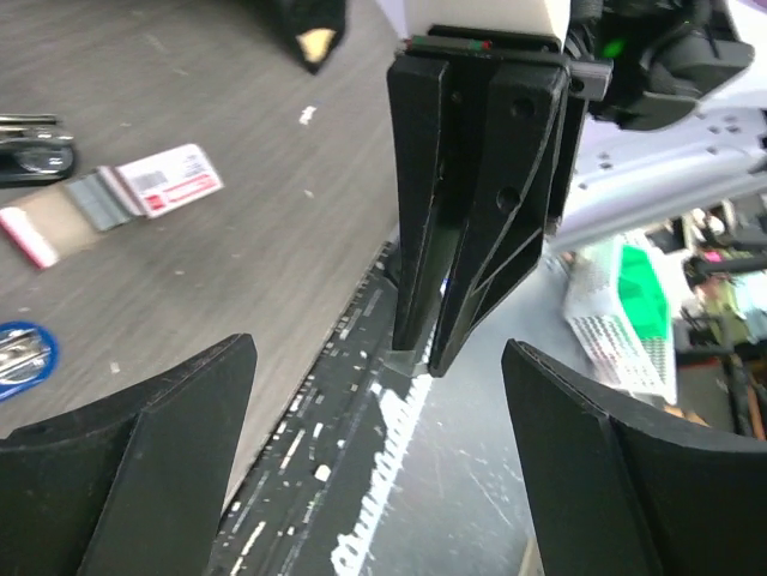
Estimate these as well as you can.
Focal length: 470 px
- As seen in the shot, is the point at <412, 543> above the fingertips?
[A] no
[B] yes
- A
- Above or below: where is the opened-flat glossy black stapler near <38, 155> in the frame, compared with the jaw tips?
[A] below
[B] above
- B
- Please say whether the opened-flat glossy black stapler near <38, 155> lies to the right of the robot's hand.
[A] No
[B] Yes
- A
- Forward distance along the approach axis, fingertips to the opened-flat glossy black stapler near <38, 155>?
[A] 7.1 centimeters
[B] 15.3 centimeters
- B
